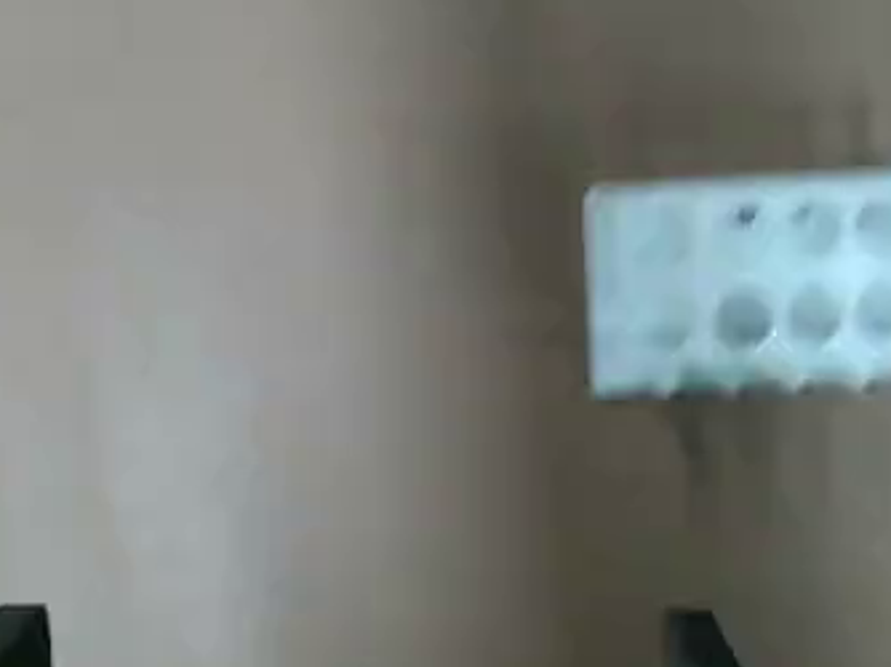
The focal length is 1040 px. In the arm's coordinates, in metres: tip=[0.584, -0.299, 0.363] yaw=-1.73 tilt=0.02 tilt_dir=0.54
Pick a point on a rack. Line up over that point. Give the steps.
Rack: pixel (881, 289)
Where the gripper would land: (422, 307)
Error right in the picture ~ 0.184 m
Error up in the picture ~ 0.019 m
Picture right, in the arm's axes = (cos(yaw), sin(yaw)) = (cos(-1.73), sin(-1.73)) = (-0.159, -0.987)
Picture up, in the arm's axes = (-sin(yaw), cos(yaw)) = (0.987, -0.159)
Move = error right * picture right + error up * picture up = 0.184 * (-0.159, -0.987) + 0.019 * (0.987, -0.159) = (-0.011, -0.185) m
Goal = tip + move = (0.584, -0.299) + (-0.011, -0.185) = (0.573, -0.484) m
Length of the move = sqrt((-0.011)**2 + (-0.185)**2) = 0.185 m
Lined up before the move (within 0.02 m)? 0.185 >= 0.02, so no
